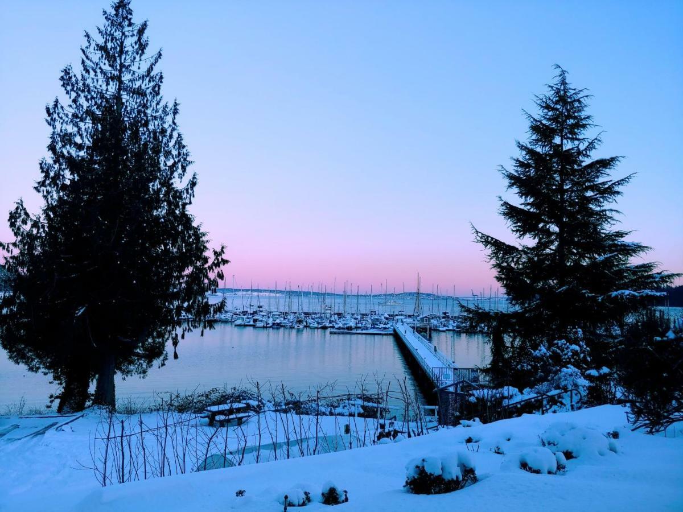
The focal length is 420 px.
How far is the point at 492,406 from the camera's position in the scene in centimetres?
858

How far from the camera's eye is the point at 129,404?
13102mm

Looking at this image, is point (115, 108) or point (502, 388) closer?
point (502, 388)

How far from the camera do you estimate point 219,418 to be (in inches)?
413

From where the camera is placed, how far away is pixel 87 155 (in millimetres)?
12750

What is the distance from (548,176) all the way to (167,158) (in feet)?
40.6

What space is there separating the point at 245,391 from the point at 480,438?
9.37 m

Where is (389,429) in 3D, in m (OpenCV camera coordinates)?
(0.83, 3.01, 7.21)

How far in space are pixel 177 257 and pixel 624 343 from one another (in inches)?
456

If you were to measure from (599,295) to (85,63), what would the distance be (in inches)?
674

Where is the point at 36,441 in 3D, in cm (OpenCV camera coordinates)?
(-598, 363, 812)

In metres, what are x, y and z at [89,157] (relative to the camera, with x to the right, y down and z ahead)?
(-7.69, -2.99, 12.65)

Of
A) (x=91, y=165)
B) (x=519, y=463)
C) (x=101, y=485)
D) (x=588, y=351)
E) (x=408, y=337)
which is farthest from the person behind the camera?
(x=408, y=337)

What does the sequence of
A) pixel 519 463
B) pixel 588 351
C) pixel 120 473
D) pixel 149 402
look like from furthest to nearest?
pixel 149 402 > pixel 588 351 > pixel 120 473 > pixel 519 463

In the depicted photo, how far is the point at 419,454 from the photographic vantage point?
170 inches

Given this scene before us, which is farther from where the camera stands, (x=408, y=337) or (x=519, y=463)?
(x=408, y=337)

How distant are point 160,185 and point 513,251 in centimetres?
1151

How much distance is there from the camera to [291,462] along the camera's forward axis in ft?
13.9

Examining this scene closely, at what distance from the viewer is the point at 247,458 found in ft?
22.9

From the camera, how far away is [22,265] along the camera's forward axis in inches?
461

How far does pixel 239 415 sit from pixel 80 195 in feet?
25.8

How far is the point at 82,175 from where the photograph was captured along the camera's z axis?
473 inches
